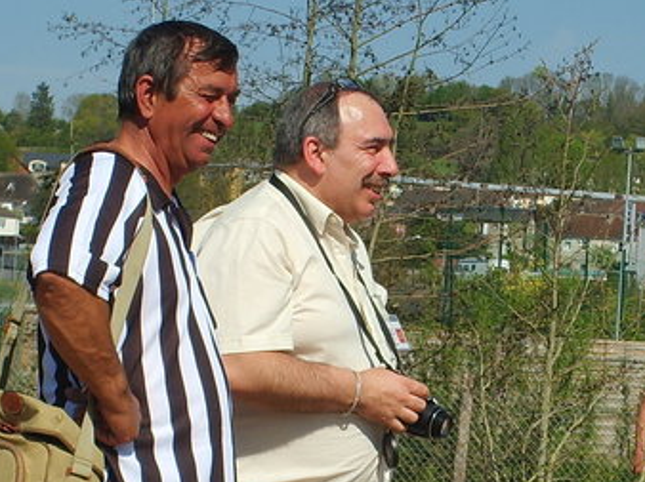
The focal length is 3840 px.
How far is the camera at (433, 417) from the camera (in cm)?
705.0
